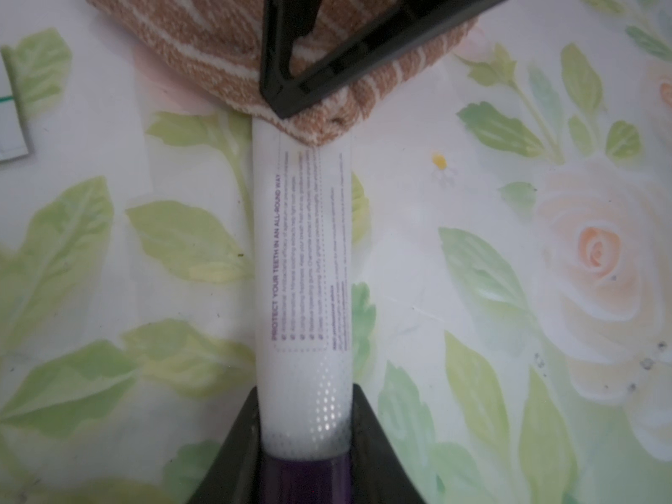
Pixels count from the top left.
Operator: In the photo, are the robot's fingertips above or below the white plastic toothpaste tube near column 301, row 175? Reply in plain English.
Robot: In the photo, the robot's fingertips are below the white plastic toothpaste tube near column 301, row 175.
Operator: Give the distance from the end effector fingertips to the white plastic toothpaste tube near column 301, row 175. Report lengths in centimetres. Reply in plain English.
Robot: Distance from the claw tips to the white plastic toothpaste tube is estimated at 7.7 cm.
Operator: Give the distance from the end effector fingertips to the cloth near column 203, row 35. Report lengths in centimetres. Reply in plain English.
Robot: Distance from the claw tips to the cloth near column 203, row 35 is estimated at 14.4 cm.
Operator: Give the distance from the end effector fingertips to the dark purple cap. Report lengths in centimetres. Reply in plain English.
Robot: Distance from the claw tips to the dark purple cap is estimated at 2.5 cm.
